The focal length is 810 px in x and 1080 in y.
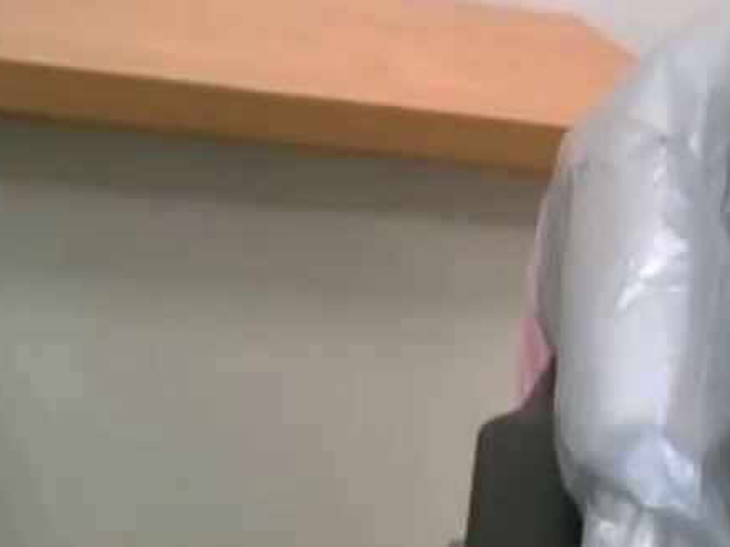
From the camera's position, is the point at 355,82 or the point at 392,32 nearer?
the point at 355,82

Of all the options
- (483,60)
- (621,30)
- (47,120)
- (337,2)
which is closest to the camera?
(47,120)

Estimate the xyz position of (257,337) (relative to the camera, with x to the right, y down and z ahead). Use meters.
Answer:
(-0.036, 0.018, 0.305)

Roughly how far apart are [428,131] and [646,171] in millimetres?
158

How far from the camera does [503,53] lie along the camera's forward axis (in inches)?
15.85

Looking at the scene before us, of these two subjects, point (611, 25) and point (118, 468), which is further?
point (611, 25)

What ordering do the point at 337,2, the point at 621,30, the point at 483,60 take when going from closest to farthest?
the point at 483,60 < the point at 337,2 < the point at 621,30

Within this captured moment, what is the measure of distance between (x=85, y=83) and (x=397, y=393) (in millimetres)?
126

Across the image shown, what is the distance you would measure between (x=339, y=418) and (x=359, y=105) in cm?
9.2

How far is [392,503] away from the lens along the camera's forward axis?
320mm

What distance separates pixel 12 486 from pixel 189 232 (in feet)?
0.332

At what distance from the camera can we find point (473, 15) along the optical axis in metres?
0.534

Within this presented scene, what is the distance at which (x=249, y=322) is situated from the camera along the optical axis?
0.303 meters

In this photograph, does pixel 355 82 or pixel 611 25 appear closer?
pixel 355 82

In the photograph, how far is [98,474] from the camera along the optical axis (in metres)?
0.321

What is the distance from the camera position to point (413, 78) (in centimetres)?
31.1

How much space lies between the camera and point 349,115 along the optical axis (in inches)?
10.56

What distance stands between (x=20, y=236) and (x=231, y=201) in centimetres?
6.9

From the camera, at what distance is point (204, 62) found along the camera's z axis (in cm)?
30.1

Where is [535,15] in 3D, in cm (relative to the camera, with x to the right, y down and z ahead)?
(12.0, -13.6, 57.5)

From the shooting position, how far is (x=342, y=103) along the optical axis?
268 mm

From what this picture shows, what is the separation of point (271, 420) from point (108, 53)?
106mm

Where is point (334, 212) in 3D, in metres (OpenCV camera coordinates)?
(-0.009, -0.015, 0.291)
